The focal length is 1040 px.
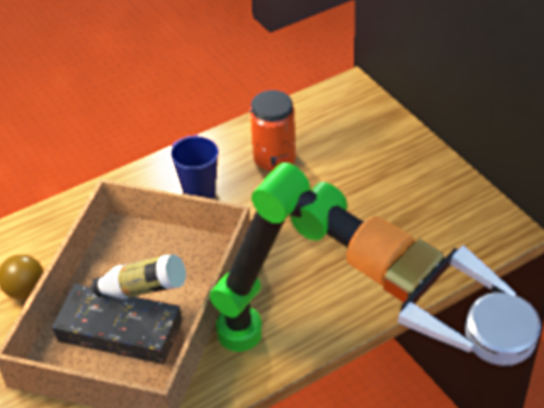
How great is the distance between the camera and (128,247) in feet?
5.73

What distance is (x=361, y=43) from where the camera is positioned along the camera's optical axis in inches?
79.69

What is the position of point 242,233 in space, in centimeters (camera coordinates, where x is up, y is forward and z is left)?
(-4.8, 169.0, 4.8)

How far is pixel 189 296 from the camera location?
1.67 metres

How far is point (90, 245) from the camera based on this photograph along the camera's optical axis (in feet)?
5.75

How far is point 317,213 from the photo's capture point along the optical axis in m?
1.31

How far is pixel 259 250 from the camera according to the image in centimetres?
140.2

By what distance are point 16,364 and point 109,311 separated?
16.3cm

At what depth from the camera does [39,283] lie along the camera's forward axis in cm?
160.4

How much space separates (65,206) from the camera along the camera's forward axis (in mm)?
1826

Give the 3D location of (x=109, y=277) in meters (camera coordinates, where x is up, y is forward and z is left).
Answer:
(-0.110, 1.573, 0.241)

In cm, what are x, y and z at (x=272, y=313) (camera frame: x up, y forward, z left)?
(-17.2, 163.9, -0.2)

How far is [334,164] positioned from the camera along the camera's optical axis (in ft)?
6.16
